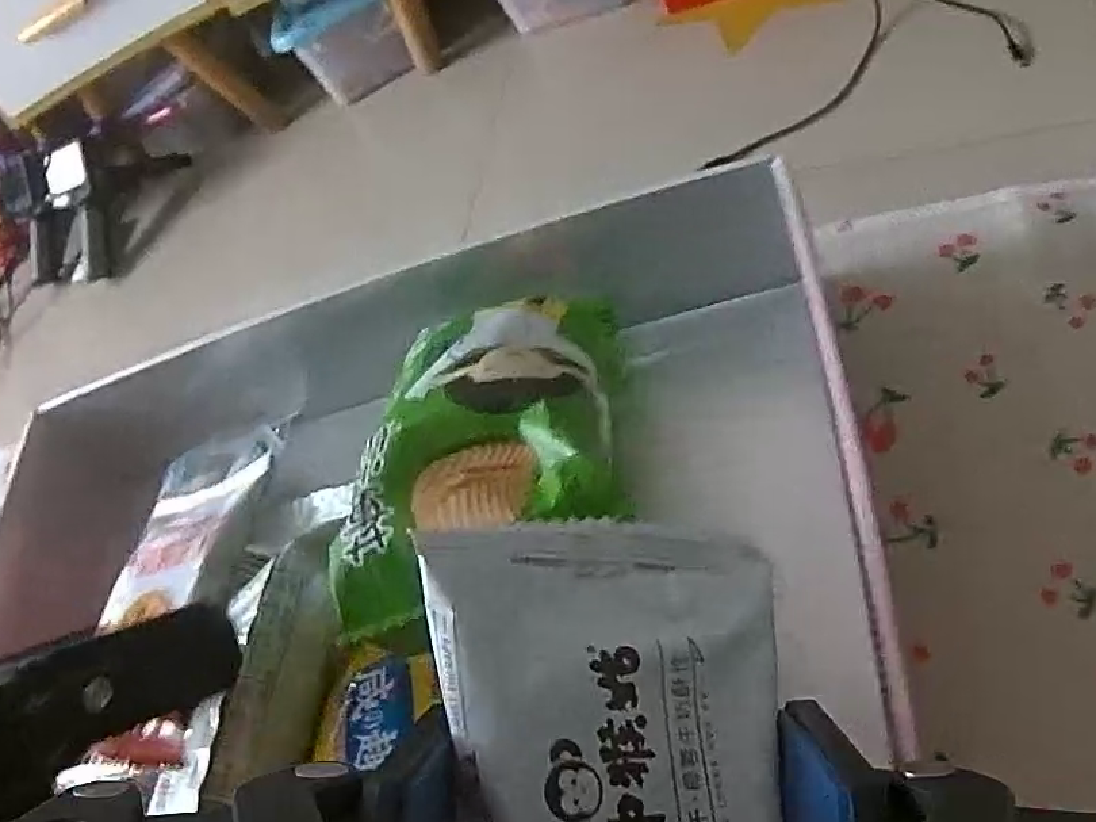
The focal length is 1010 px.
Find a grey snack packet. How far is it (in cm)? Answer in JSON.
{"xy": [609, 662], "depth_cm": 12.2}
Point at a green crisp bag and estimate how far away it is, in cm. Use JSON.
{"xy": [497, 424], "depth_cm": 19.4}
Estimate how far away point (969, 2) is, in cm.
78.3
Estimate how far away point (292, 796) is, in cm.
8.7
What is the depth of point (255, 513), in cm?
26.7
